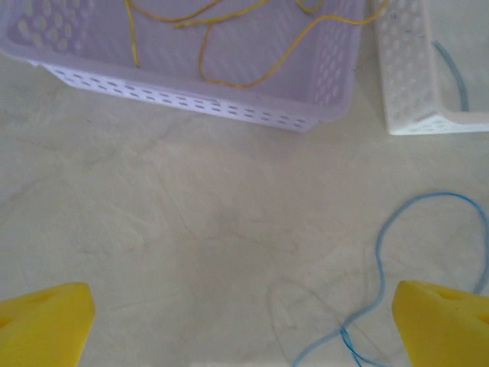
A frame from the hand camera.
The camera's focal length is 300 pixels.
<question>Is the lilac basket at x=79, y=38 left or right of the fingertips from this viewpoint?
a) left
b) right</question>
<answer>a</answer>
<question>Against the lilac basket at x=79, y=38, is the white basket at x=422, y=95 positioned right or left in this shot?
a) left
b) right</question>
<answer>b</answer>
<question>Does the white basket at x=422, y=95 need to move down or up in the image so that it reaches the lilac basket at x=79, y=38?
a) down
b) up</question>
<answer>b</answer>
